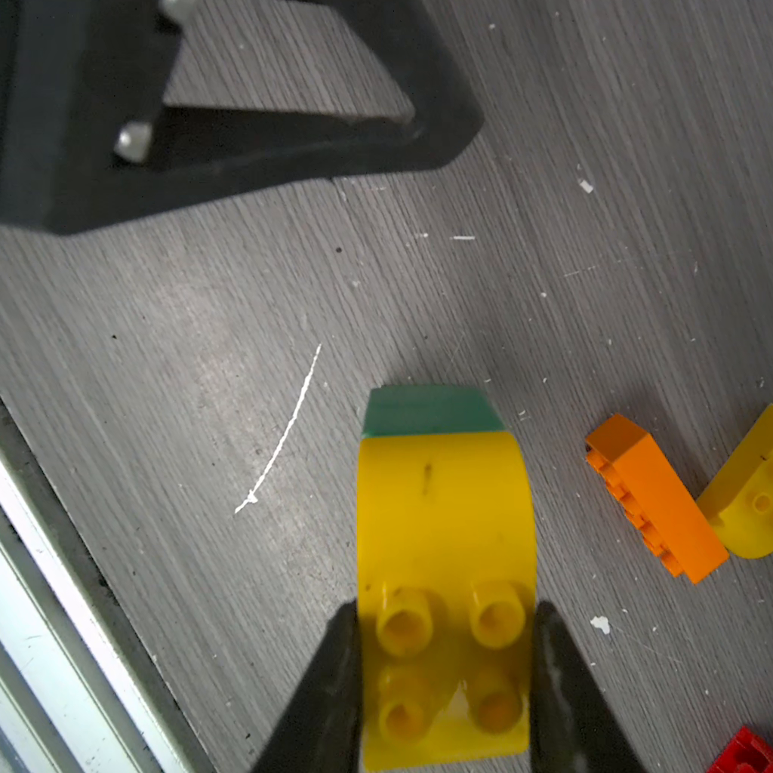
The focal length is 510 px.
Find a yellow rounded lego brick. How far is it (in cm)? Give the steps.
Position in the image: (447, 525)
Opposite edges: (357, 604), (534, 597)
Apparent span = √((534 − 357)² + (604 − 597)²) = 177 px
True span ≈ 3.1 cm
Distance = focal length × true span / apparent span = 510 × 3.1 / 177 = 8.9 cm
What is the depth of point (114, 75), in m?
0.061
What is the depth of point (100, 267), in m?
0.205
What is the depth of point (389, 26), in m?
0.079
